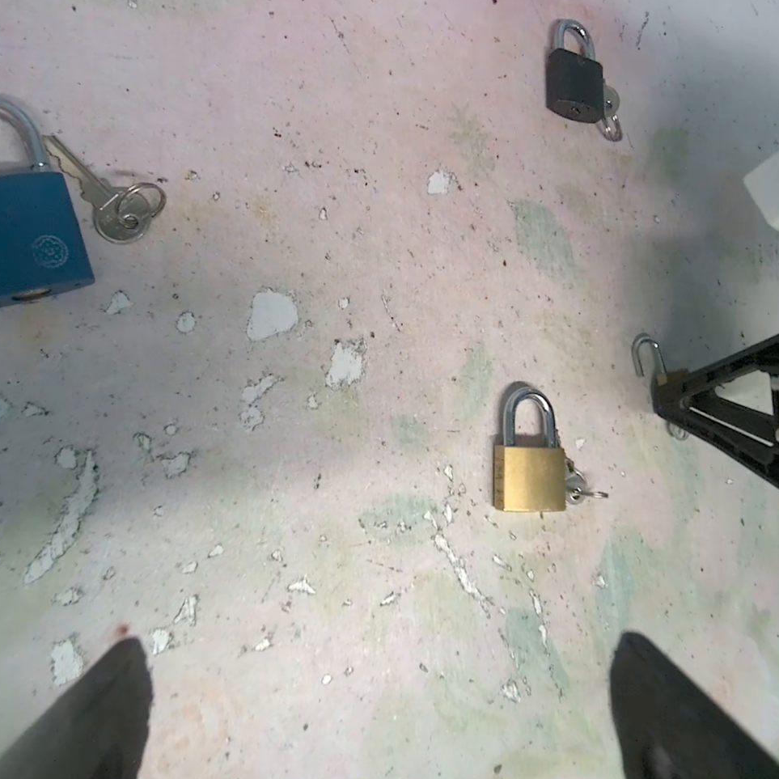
Q: In the camera image, which one lacks the other on its right side: the brass padlock at [527, 468] or the blue padlock at [10, 232]?
[a] the blue padlock [b] the brass padlock
A: [b]
Q: If this photo were rotated 180 degrees, would the blue padlock at [10, 232] end up left of centre?
[a] yes [b] no
A: [b]
Q: If someone slid the small key at [123, 209] farther out on the gripper's same side, would it move left or right as seen by the camera?
[a] left [b] right
A: [a]
Q: Viewing this image upside down (turned, not mirrored), which side of the small key at [123, 209] is the brass padlock at [527, 468] on, right or left?
[a] right [b] left
A: [b]
